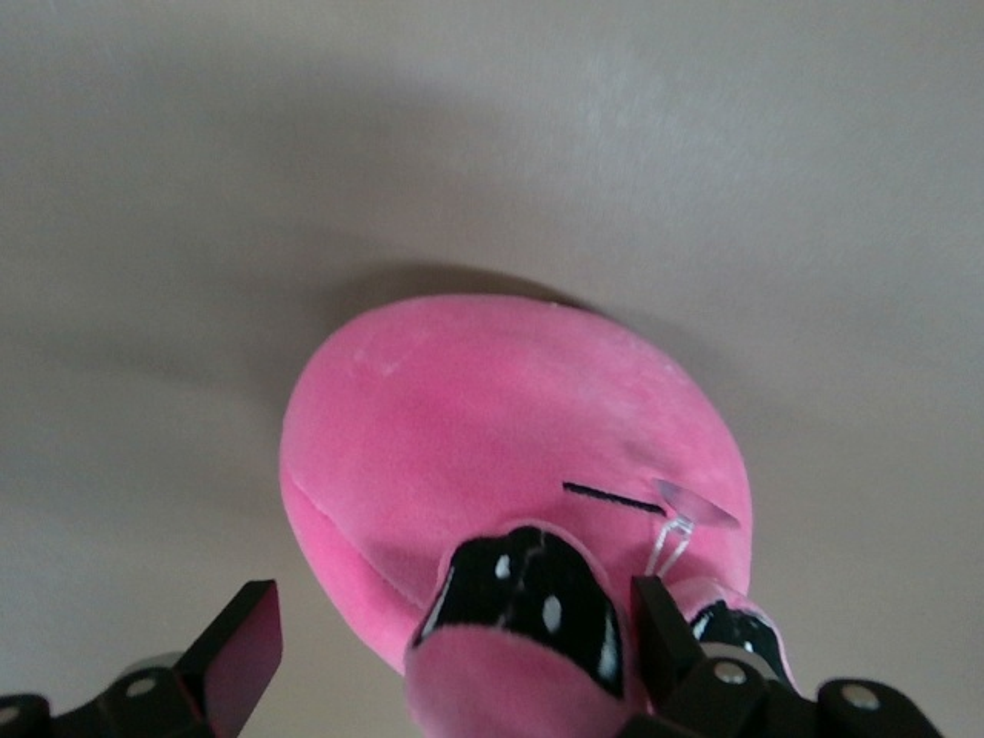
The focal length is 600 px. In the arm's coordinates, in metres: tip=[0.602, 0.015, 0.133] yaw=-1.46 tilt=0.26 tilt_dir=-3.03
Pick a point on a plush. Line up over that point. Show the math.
Plush: pixel (497, 457)
Spot straight below the gripper: (456, 588)
Offset right in the image: about 0.012 m
Offset up in the image: about 0.024 m
Image right, in the arm's axes = (cos(yaw), sin(yaw)) = (cos(-1.46), sin(-1.46)) = (0.111, -0.994)
Image up, in the arm's axes = (-sin(yaw), cos(yaw)) = (0.994, 0.111)
Move = offset right * image right + offset up * image up = 0.012 * (0.111, -0.994) + 0.024 * (0.994, 0.111) = (0.025, -0.009) m
New position = tip + move = (0.602, 0.015) + (0.025, -0.009) = (0.627, 0.006) m
Distance to move = sqrt(0.025^2 + (-0.009)^2) = 0.027 m
Lined up to begin with (within 0.02 m)? 0.027 >= 0.02, so no
